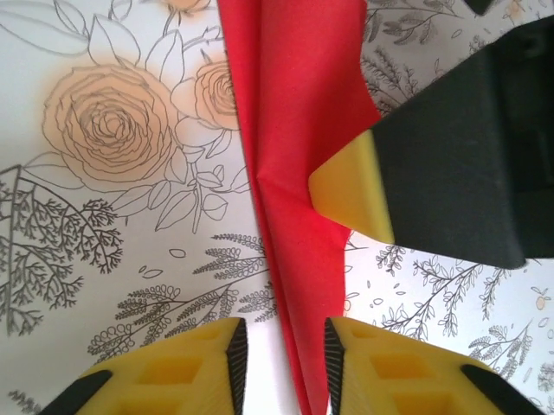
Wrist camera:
Relative to pixel (x=498, y=182), how far back does pixel (x=164, y=224) sit? Answer: 2.7 centimetres
Estimate the distance from the camera to pixel (x=527, y=395). Answer: 19.8 centimetres
Judge whether pixel (x=511, y=296) lies more than 38 centimetres away from the camera. Answer: no
What's the distance from my viewpoint to pixel (x=78, y=169)? Answer: 10.3 centimetres
What is the distance between the camera and pixel (x=339, y=373)? Answer: 7.5 centimetres
how far pixel (x=498, y=182) from pixel (x=511, y=296) Answer: 14.6 centimetres
